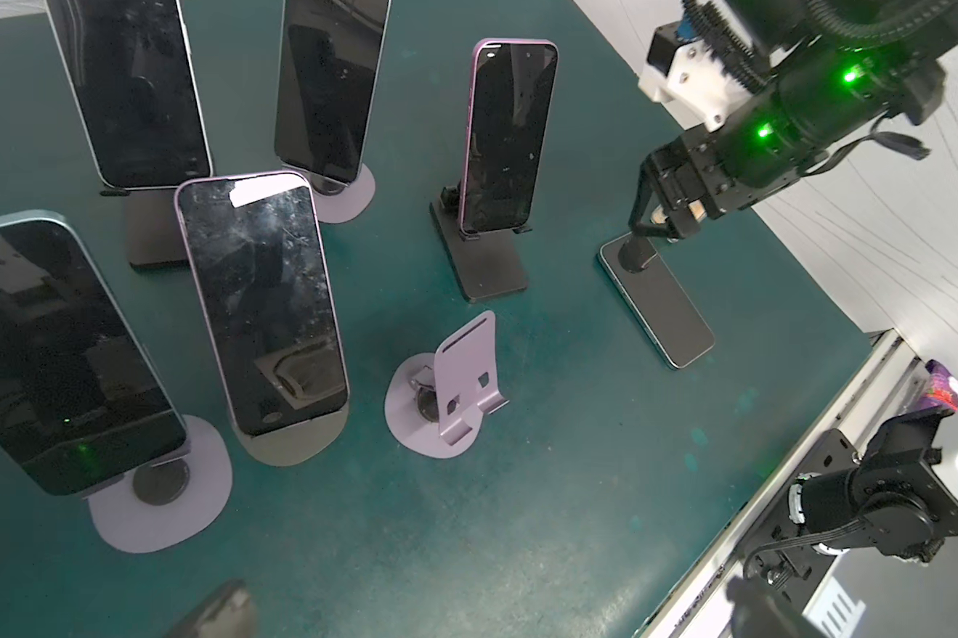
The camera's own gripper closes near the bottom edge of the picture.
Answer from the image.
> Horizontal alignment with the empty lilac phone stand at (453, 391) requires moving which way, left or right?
To line up with the empty lilac phone stand at (453, 391), the gripper must shift left.
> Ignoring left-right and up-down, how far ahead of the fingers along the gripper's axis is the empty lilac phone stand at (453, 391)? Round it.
The empty lilac phone stand at (453, 391) lies ahead of the gripper tips, along the gripper axis, by 23 cm.
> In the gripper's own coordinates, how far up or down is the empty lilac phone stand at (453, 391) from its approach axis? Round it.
The TCP, moving up or down in the gripper frame to center on the empty lilac phone stand at (453, 391), needs to go 10 cm down.
